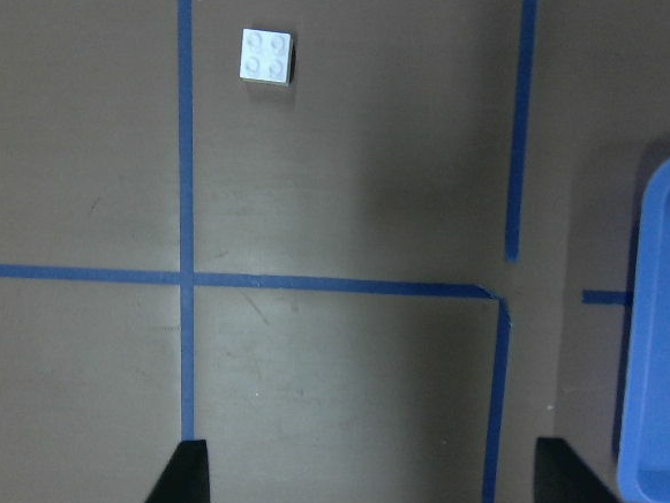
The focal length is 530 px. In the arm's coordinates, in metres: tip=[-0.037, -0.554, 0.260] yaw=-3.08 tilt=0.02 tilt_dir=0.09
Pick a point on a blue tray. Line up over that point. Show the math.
Blue tray: pixel (659, 447)
Spot straight below the gripper: (359, 291)
Offset right in the picture ~ 0.231 m
Offset up in the picture ~ -0.127 m
Picture right, in the arm's axes = (cos(yaw), sin(yaw)) = (cos(-3.08), sin(-3.08)) = (-0.998, -0.062)
Picture up, in the arm's axes = (-sin(yaw), cos(yaw)) = (0.062, -0.998)
Move = offset right * picture right + offset up * picture up = 0.231 * (-0.998, -0.062) + (-0.127) * (0.062, -0.998) = (-0.238, 0.112) m
Goal = tip + move = (-0.037, -0.554) + (-0.238, 0.112) = (-0.275, -0.442) m
Length of the move = sqrt((-0.238)**2 + 0.112**2) = 0.263 m
Already lined up (within 0.02 m)? 0.263 >= 0.02, so no
